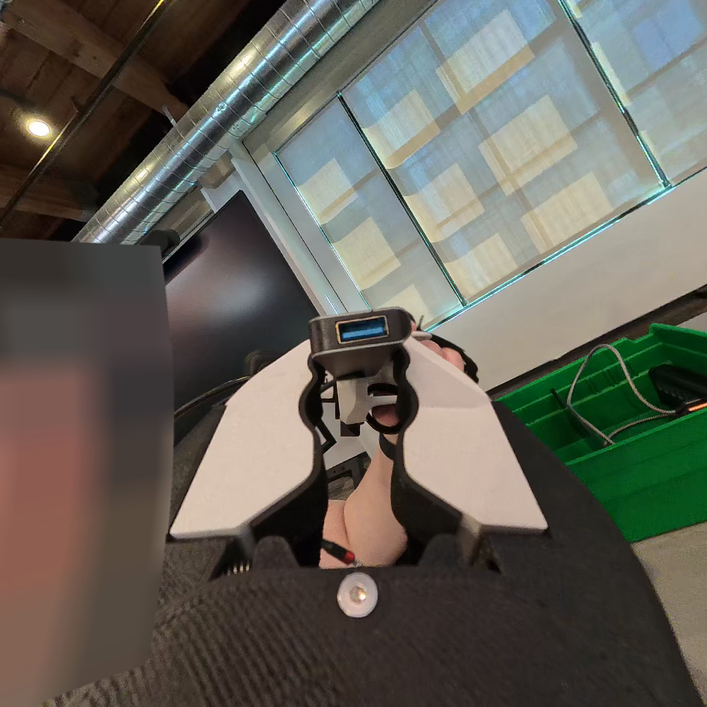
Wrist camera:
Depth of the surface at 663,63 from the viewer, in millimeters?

Approximately 2192 millimeters

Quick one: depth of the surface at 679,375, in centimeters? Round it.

Approximately 38 centimeters

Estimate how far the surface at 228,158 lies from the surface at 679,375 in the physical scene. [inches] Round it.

Approximately 128 inches

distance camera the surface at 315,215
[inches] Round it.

Approximately 119 inches

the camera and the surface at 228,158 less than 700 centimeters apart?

Yes

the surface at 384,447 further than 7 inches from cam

Yes

